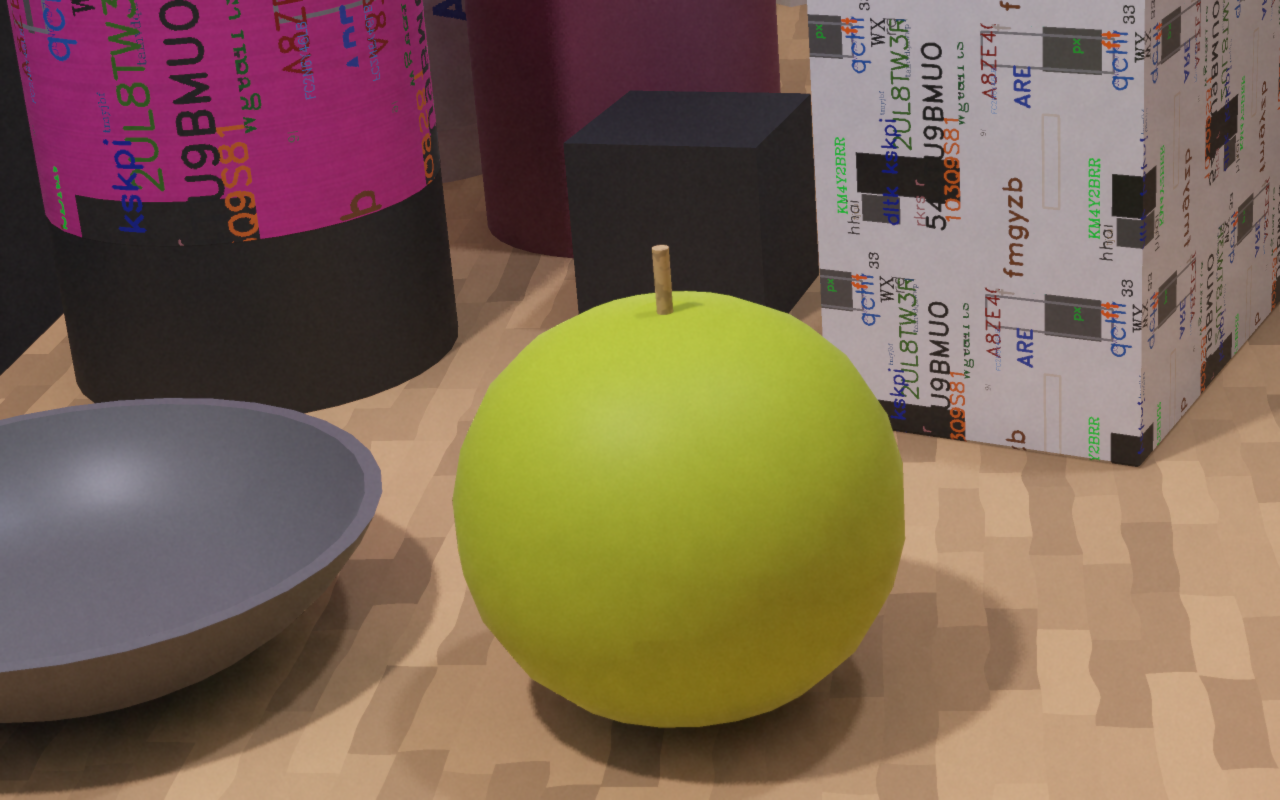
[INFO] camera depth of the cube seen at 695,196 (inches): 19.7
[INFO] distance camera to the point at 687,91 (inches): 21.2
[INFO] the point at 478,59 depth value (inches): 22.6
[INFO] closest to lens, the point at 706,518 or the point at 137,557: point at 706,518
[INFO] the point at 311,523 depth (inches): 16.0
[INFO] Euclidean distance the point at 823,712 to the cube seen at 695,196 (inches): 6.8
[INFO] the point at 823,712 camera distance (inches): 14.0
